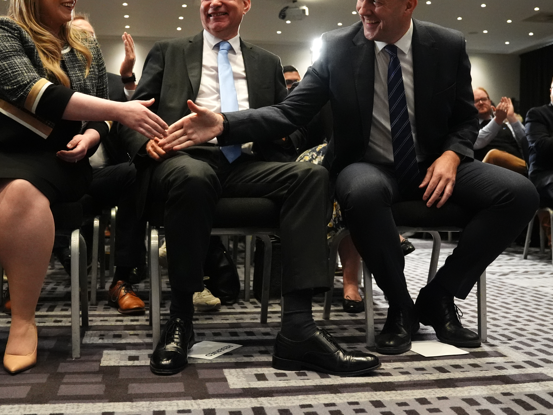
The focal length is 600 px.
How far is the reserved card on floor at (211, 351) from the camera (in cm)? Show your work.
Edges: (188, 356), (241, 346)
Actual size: about 16.1 cm
Size in the image = sqrt((241 - 188)^2 + (356 - 346)^2) = 54 px
Distance = focal length * actual size / size in the image = 600 * 16.1 / 54 = 178.9 cm
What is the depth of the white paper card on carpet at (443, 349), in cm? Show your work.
Edges: (411, 350), (466, 350)
Actual size: about 16.5 cm
Size in the image = 466 - 411 = 55 px
Distance = focal length * actual size / size in the image = 600 * 16.5 / 55 = 180.0 cm
